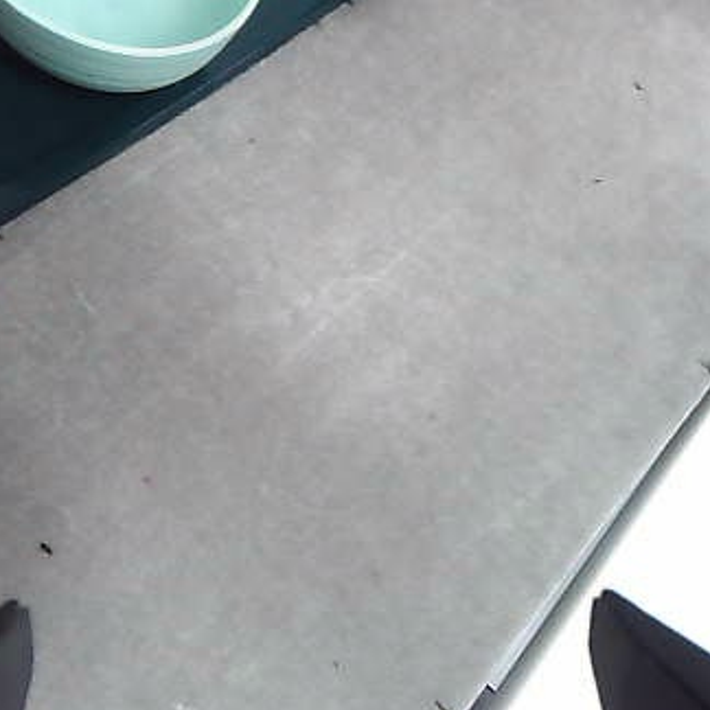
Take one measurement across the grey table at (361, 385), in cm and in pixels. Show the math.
True span ≈ 25.3 cm
Opposite edges: (111, 163), (568, 569)
Span in pixels = √((568 − 111)² + (569 − 163)²) = 611 px
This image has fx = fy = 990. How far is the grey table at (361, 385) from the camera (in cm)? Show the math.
Distance = focal length × true span ÷ span in pixels = 990 × 25.3 ÷ 611 = 41.0 cm
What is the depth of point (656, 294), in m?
0.485
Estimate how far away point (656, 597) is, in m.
0.422
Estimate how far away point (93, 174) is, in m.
0.406
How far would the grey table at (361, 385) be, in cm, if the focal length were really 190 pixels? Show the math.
Distance = focal length × true span ÷ span in pixels = 190 × 25.3 ÷ 611 = 7.9 cm
